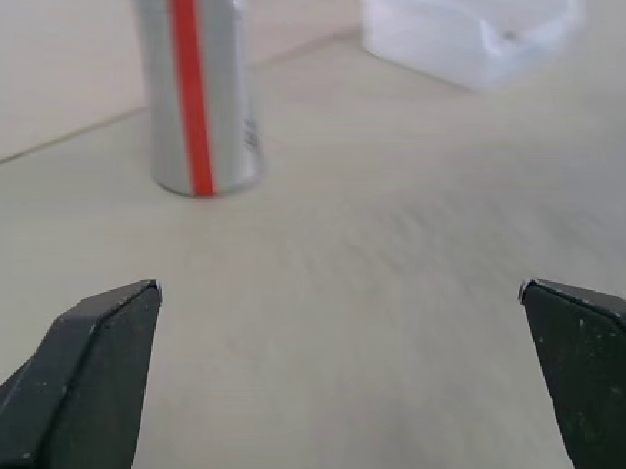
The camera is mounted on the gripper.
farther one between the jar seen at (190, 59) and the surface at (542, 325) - The jar seen at (190, 59).
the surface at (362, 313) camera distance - 18.8 centimetres.
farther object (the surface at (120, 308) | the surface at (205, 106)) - The surface at (205, 106).
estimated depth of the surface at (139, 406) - 8.7 centimetres.
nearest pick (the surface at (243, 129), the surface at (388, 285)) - The surface at (388, 285).
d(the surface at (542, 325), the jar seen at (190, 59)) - 17.0 centimetres.
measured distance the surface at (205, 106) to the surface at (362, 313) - 10.6 centimetres.
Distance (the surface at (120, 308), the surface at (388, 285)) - 13.0 centimetres.
